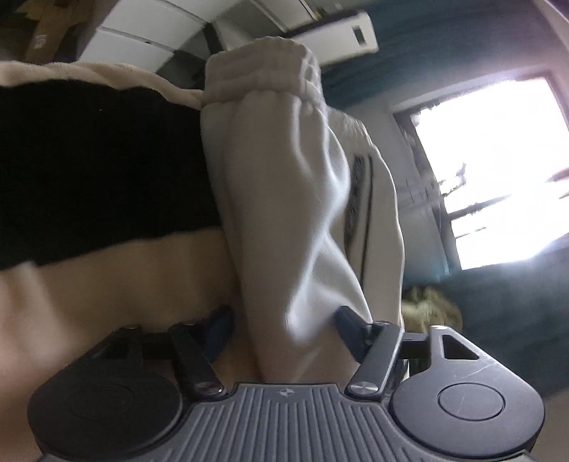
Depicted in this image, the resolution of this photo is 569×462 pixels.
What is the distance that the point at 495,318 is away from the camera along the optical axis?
122.1 centimetres

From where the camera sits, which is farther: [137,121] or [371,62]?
[371,62]

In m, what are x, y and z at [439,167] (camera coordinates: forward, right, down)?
(1.428, 0.959, -0.497)

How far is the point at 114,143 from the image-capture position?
0.10m

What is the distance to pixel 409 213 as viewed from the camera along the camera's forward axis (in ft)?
4.62

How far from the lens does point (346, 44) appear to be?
0.86m

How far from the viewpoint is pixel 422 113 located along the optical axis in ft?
4.56

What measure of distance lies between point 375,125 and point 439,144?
1.432 ft

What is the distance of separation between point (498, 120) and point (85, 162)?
1991mm

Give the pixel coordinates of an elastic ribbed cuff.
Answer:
[259,72]

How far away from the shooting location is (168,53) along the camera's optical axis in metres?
0.79

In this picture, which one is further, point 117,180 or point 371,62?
point 371,62

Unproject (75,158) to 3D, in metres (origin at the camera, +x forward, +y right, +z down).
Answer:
(0.080, -0.088, -0.036)

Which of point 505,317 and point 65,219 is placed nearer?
point 65,219

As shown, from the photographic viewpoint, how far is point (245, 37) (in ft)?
3.42

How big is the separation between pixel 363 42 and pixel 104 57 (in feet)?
3.43

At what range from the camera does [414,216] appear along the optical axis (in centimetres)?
142.0

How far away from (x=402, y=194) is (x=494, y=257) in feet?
2.56
